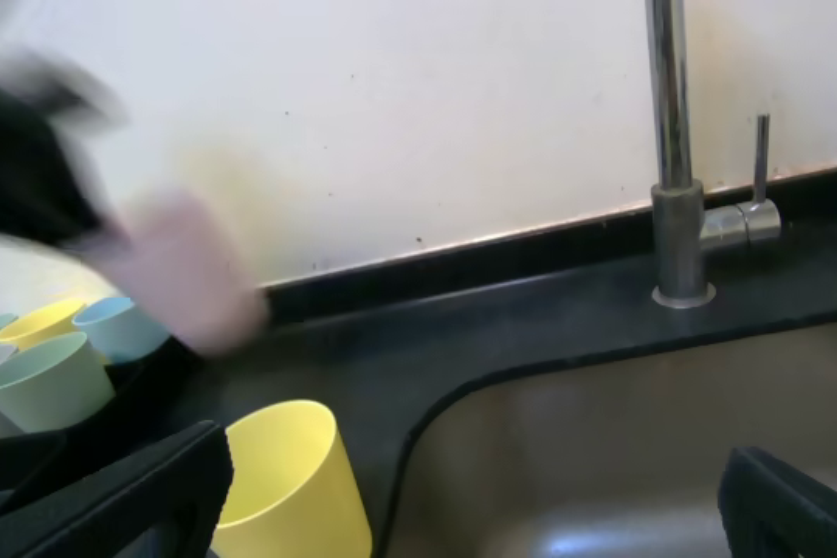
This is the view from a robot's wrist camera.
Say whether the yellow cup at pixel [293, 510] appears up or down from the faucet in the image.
down

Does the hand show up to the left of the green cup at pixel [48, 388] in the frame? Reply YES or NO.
NO.

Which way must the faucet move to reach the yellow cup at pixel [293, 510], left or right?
left

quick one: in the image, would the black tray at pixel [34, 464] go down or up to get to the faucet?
up

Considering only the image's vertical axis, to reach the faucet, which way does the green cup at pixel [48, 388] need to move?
up

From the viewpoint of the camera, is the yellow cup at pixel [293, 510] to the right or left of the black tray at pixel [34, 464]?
right

